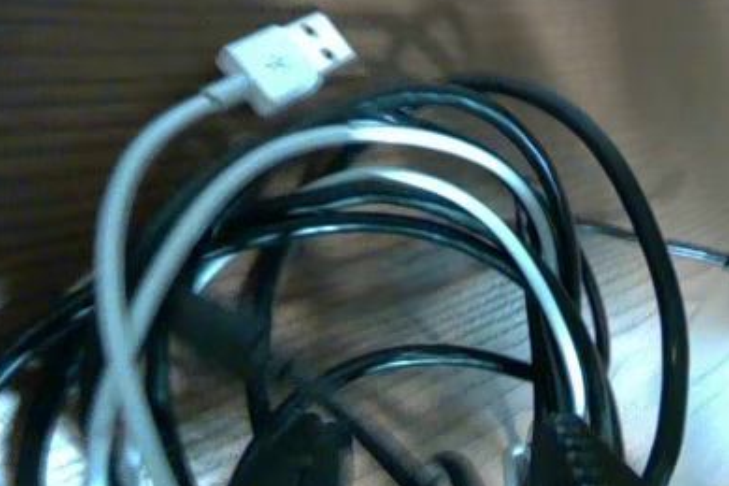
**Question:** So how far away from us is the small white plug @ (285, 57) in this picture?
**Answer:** 0.12m

